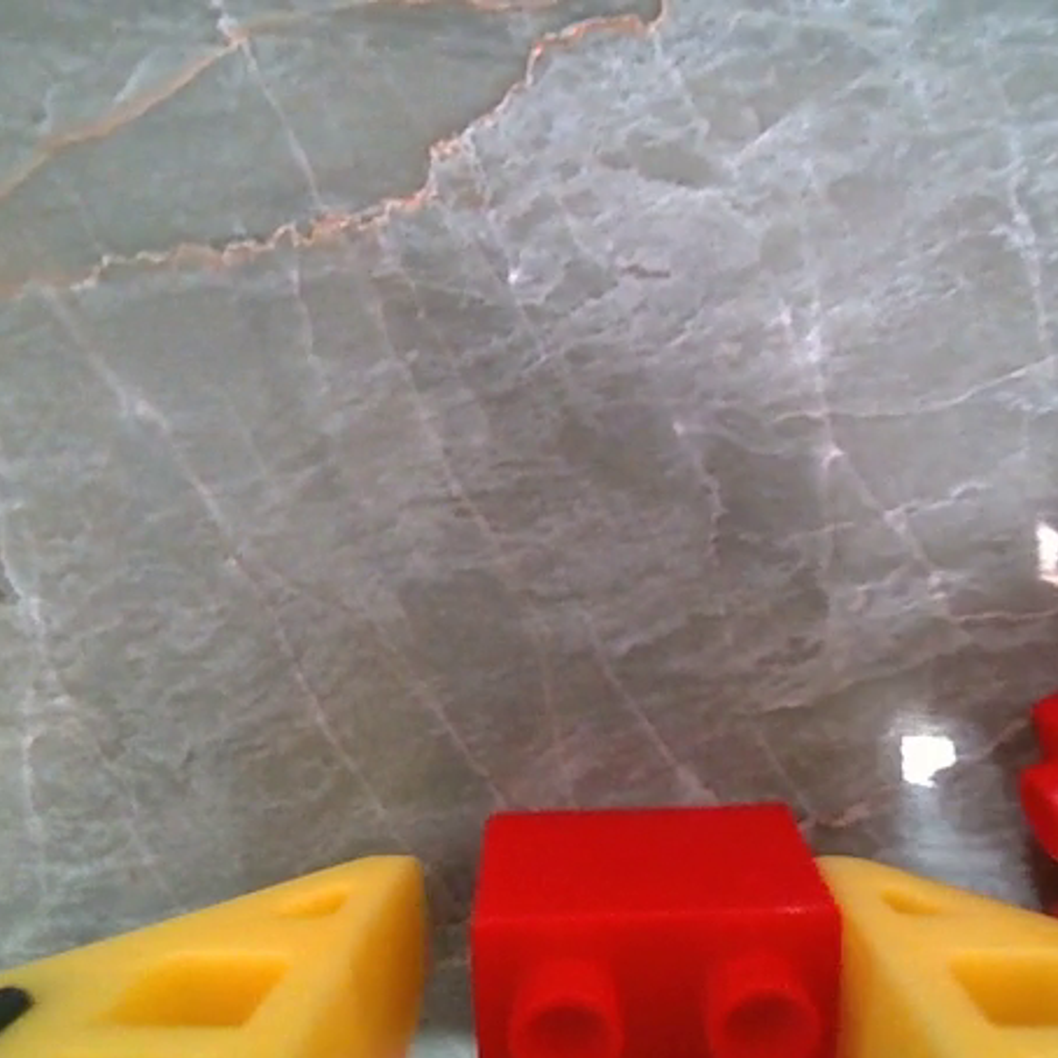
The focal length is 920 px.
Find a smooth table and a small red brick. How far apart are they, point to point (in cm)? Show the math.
Smooth table: pixel (565, 350), depth ≈ 8.5 cm
Small red brick: pixel (656, 968), depth ≈ 7.7 cm
Offset in the image plane ≈ 5.4 cm
Depth offset = 8.5 - 7.7 = 0.8 cm
Straight-line distance = √(offset in the image plane² + depth offset²) = √(5.4² + 0.8²) = 5.5 cm
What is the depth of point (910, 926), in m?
0.07
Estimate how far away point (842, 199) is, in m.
0.08
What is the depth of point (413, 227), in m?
0.08
